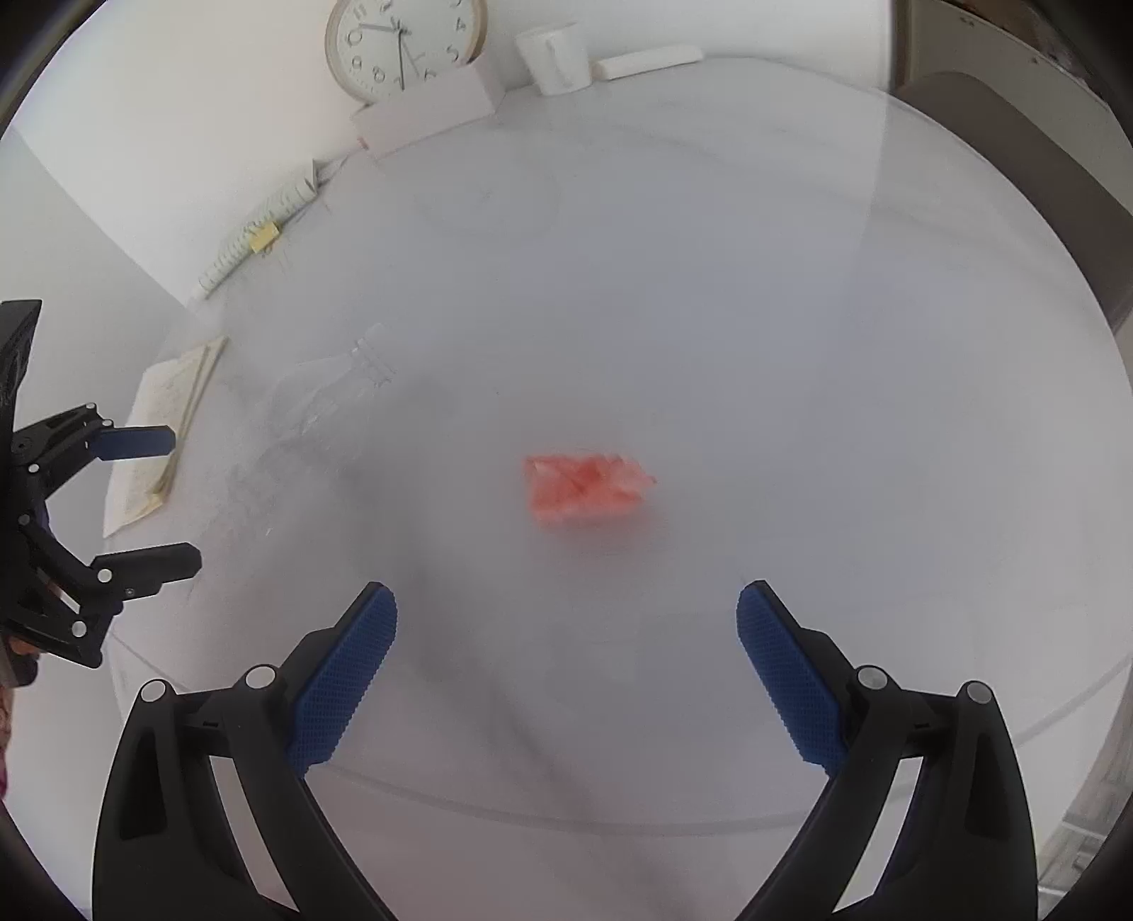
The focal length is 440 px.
### What is the real-world size of the red wrapper at pixel [583, 488] at its longest? (Unit: centimetres) Reply in plain English.
Probably 5.3 centimeters.

### which of the bottle at pixel [323, 396] and the red wrapper at pixel [583, 488] does the camera see from farther away
Reply in plain English.
Looks like the bottle.

### Quick check: how far is the red wrapper at pixel [583, 488] from the bottle at pixel [323, 396]? (Unit: centimetres) Reply in plain English.
Roughly 21.4 centimeters in a straight line.

